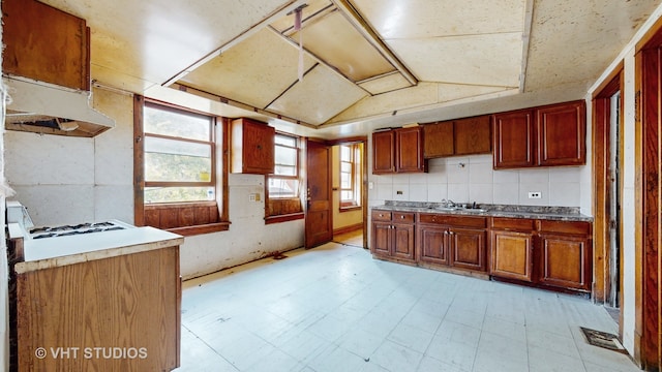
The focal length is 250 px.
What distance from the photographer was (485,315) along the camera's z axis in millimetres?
2314

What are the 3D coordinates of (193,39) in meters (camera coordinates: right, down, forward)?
(-0.95, -1.01, 1.76)

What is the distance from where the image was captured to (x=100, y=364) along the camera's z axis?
48.2 inches

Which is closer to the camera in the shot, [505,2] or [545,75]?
[505,2]

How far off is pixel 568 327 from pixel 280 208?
153 inches

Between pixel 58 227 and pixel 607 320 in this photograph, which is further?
pixel 607 320

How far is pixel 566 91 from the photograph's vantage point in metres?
2.60

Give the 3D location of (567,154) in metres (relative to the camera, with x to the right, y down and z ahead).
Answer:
(2.65, -0.35, 2.85)

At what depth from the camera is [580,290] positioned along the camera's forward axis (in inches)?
104

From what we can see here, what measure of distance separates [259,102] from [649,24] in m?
3.35

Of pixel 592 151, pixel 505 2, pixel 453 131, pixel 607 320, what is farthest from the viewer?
pixel 453 131

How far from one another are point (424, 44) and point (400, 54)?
0.28 m

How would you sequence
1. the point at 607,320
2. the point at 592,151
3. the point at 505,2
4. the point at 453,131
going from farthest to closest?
1. the point at 453,131
2. the point at 592,151
3. the point at 607,320
4. the point at 505,2

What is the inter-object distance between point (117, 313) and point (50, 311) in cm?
25

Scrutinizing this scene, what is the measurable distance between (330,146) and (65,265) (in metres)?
4.38

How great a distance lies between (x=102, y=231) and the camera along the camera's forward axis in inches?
65.7

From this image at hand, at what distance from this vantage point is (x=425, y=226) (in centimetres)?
357

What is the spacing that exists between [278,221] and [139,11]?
3369 millimetres

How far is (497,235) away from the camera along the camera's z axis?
3.08 m

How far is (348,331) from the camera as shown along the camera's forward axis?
6.83ft

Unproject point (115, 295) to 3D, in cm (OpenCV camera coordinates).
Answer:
(-108, 54, 127)

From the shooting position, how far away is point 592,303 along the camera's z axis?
2537mm

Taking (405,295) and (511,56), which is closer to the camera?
(511,56)
